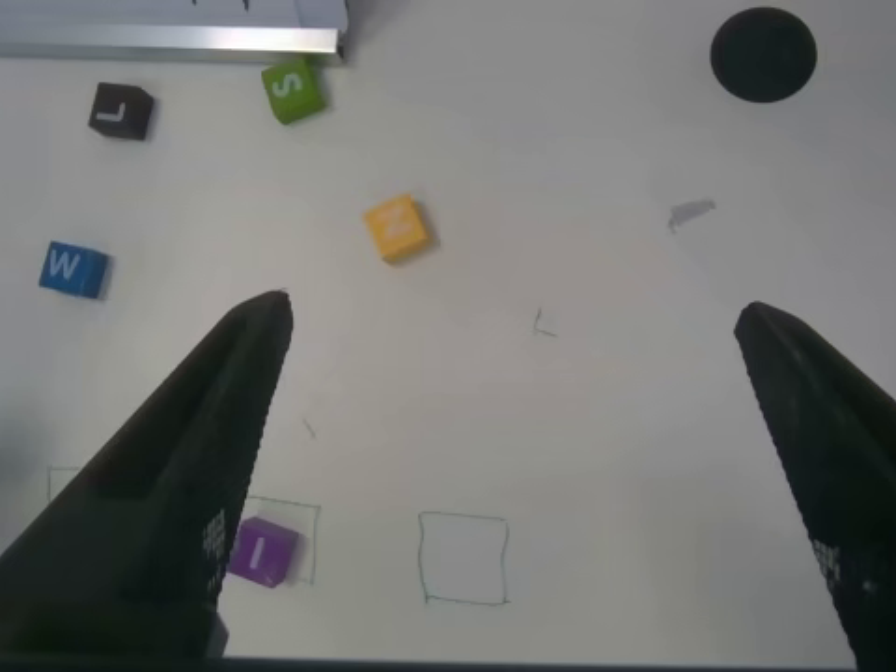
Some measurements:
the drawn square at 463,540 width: 47 millimeters
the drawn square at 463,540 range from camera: 339 millimeters
